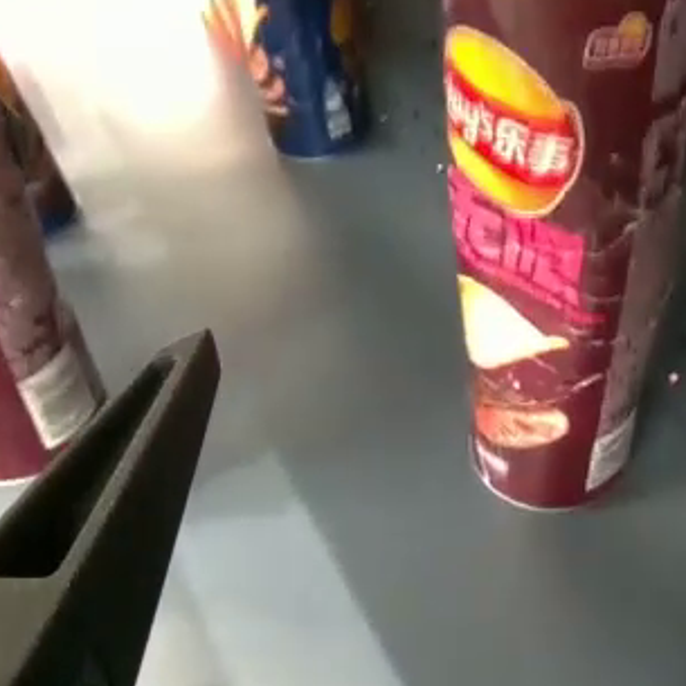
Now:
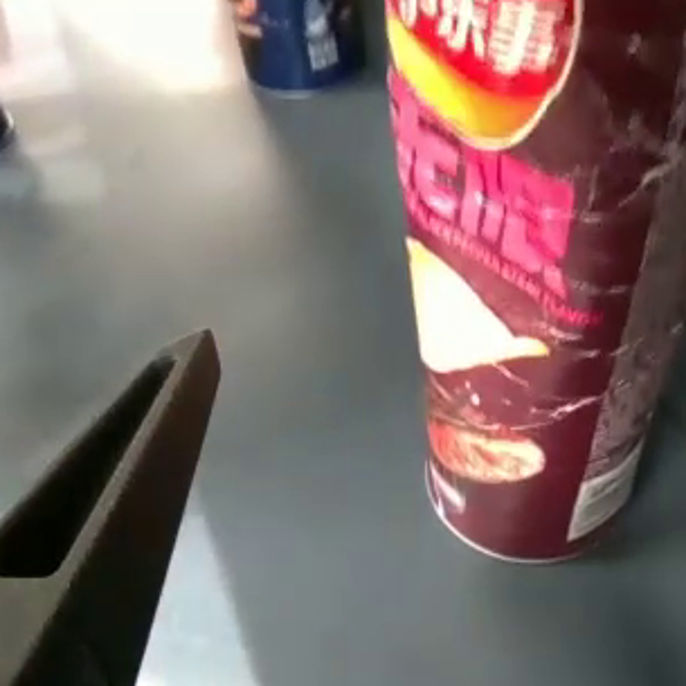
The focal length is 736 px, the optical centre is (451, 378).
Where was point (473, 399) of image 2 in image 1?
[514, 384]
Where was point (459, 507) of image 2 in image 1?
[503, 471]
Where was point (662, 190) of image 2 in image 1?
[636, 235]
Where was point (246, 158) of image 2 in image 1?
[284, 216]
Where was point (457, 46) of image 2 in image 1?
[506, 159]
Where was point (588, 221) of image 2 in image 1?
[592, 257]
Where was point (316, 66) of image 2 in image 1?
[333, 136]
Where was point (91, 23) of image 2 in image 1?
[126, 108]
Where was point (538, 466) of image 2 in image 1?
[564, 429]
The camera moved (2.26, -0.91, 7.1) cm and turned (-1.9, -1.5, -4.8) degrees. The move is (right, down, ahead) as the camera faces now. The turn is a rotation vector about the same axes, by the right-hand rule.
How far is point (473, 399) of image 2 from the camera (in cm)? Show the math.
Same point in image 1: (514, 384)
Lens distortion: small
Without the rotation = (514, 384) rotated by (1.9, 1.5, 4.8) degrees = (534, 366)
Shift in x = 534 − 473 = 61 px
Pixels from centre = 534 − 451 = 83 px
Depth = (focal length × move right − pixels from centre × move ahead) ÷ shift = (736 × 2.26 − 83 × 7.1) ÷ 61 = (1663.36 − 589.3) ÷ 61 = 1074.06 ÷ 61 = 17.6 cm
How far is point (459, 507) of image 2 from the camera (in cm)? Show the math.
Same point in image 1: (503, 471)
Lens distortion: small
Without the rotation = (503, 471) rotated by (1.9, 1.5, 4.8) degrees = (515, 451)
Shift in x = 515 − 459 = 56 px
Pixels from centre = 515 − 451 = 64 px
Depth = (focal length × move right − pixels from centre × move ahead) ÷ shift = (736 × 2.26 − 64 × 7.1) ÷ 56 = (1663.36 − 454.4) ÷ 56 = 1208.96 ÷ 56 = 21.6 cm
